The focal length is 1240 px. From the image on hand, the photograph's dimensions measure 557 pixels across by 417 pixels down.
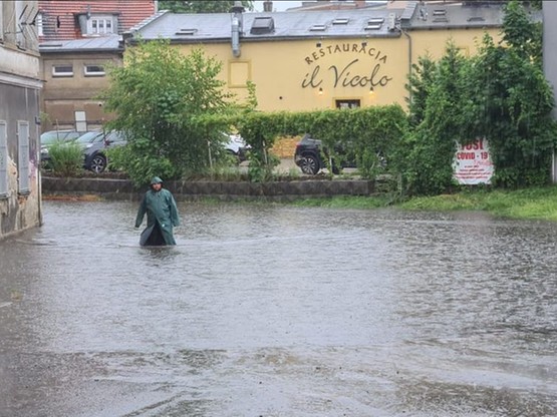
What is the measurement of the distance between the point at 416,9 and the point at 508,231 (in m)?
29.7

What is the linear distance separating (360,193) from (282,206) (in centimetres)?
210

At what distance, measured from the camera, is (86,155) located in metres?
40.7

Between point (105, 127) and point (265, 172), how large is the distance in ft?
19.2

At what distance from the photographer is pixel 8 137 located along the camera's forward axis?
2434 cm

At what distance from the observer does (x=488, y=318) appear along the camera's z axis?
12.8 m

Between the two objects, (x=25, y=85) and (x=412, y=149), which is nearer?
(x=25, y=85)

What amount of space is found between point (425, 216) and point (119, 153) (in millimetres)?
11728

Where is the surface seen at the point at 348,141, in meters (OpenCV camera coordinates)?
(1.86, -1.77, 32.97)

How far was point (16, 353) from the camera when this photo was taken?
11.1 m

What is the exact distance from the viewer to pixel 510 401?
8.86m

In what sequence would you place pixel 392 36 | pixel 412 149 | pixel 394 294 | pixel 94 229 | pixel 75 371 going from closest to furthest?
pixel 75 371
pixel 394 294
pixel 94 229
pixel 412 149
pixel 392 36

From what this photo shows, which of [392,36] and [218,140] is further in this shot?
[392,36]

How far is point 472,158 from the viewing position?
99.0ft

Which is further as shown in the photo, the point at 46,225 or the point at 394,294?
the point at 46,225

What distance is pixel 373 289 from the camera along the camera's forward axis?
1520 cm

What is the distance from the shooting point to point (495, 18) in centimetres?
4974

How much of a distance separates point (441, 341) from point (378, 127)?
20.8 metres

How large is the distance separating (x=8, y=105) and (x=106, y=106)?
39.2ft

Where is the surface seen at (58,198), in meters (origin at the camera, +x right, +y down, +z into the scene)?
(-6.32, -0.27, 35.62)

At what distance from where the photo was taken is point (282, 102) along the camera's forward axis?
51.3m

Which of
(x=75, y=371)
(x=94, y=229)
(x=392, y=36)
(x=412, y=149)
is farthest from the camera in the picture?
(x=392, y=36)

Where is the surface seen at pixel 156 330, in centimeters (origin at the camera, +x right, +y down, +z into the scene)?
(-121, 121, 1226)
